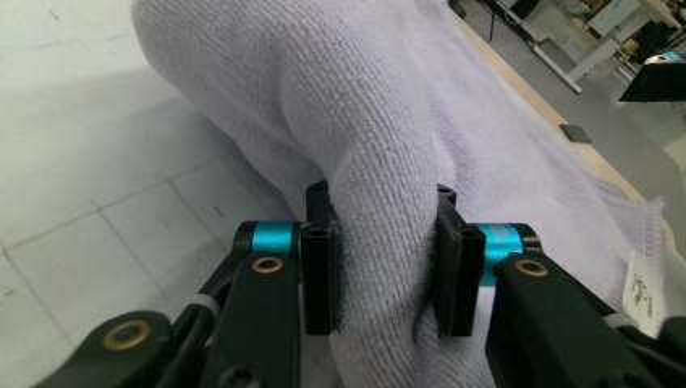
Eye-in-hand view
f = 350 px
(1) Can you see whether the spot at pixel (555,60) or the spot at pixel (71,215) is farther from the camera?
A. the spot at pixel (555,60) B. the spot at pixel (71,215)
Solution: A.
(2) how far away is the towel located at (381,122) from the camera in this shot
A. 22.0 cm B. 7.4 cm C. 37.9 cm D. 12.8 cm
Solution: B.
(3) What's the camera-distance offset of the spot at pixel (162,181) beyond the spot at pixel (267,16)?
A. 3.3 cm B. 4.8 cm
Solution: A.
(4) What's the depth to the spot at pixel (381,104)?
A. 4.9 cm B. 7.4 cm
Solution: B.
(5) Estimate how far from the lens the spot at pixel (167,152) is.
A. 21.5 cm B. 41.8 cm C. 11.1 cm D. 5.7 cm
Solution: C.
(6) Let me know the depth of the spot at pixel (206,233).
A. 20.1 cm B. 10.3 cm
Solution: B.
